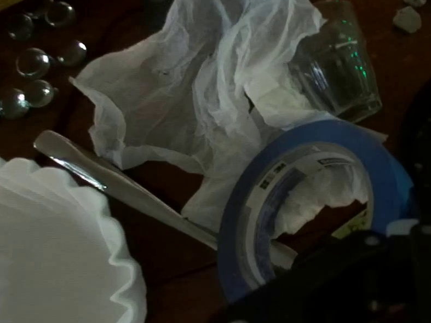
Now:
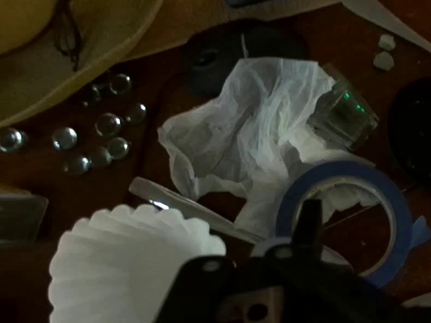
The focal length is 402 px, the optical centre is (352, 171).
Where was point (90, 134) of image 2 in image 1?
[9, 74]
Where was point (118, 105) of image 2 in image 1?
[51, 41]
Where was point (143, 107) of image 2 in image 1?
[82, 46]
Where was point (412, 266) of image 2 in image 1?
hidden
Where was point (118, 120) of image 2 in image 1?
[45, 58]
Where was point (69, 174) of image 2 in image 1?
out of view
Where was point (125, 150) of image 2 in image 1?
[47, 97]
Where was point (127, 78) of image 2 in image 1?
[69, 7]
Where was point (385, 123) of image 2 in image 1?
[399, 103]
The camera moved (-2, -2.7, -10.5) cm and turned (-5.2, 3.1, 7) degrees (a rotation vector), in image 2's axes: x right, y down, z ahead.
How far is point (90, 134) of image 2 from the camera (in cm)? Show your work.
Match in image 1: (9, 74)
Lens distortion: small
Corrected for the turn = (9, 74) rotated by (5.2, -3.1, -7) degrees = (-51, 76)
Shift in x = -51 − 90 = -141 px
Pixels from centre = -51 − 352 = -403 px
Depth = (focal length × move right − pixels from centre × move ahead) / shift = (402 × (-2) − (-403) × (-10.5)) / (-141) = (-804 − 4231.5) / (-141) = -5035.5 / (-141) = 35.7 cm
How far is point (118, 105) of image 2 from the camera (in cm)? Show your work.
Match in image 1: (51, 41)
Lens distortion: small
Corrected for the turn = (51, 41) rotated by (5.2, -3.1, -7) degrees = (-12, 35)
Shift in x = -12 − 118 = -130 px
Pixels from centre = -12 − 352 = -364 px
Depth = (focal length × move right − pixels from centre × move ahead) / shift = (402 × (-2) − (-364) × (-10.5)) / (-130) = (-804 − 3822) / (-130) = -4626 / (-130) = 35.6 cm
